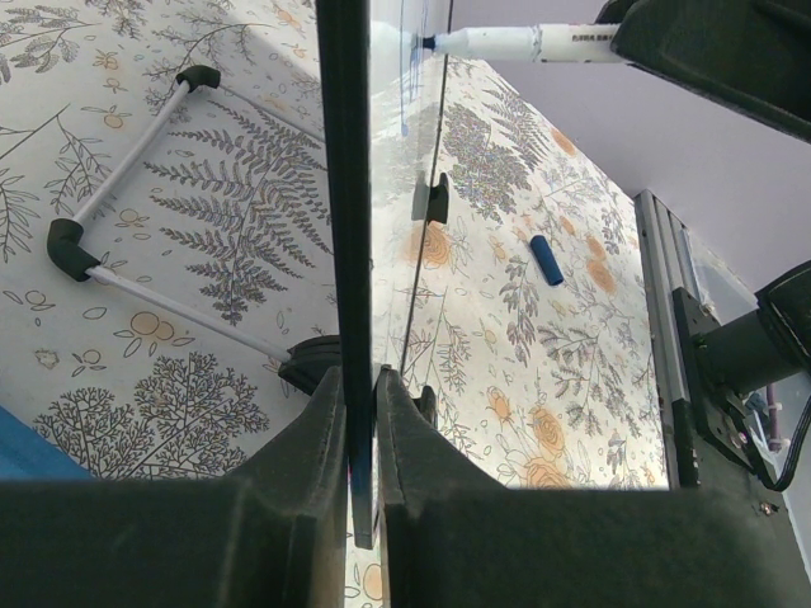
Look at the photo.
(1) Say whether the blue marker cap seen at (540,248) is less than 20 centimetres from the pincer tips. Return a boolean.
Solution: false
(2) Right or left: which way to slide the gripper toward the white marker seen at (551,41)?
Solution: right
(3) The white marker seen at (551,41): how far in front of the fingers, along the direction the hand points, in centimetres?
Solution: 7.9
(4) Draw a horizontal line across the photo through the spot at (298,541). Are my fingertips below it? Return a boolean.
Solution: false
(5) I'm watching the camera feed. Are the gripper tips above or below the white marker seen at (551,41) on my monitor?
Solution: below
